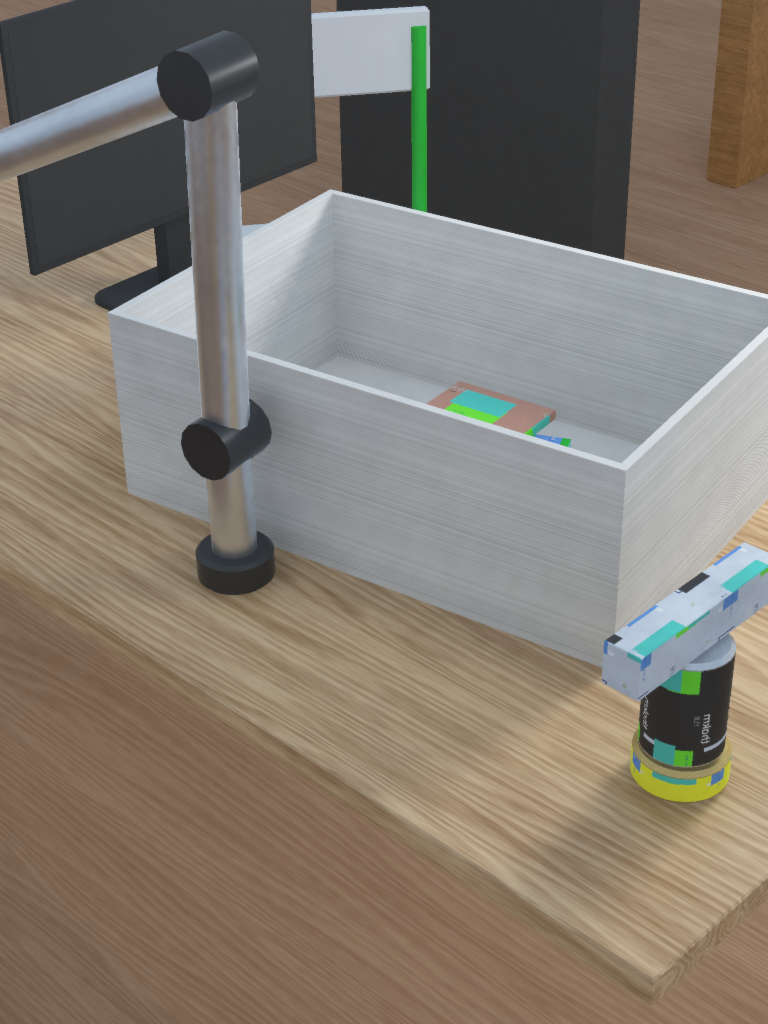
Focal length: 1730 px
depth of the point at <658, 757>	4.8 ft
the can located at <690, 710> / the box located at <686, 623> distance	0.3 ft
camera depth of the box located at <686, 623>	4.5 ft
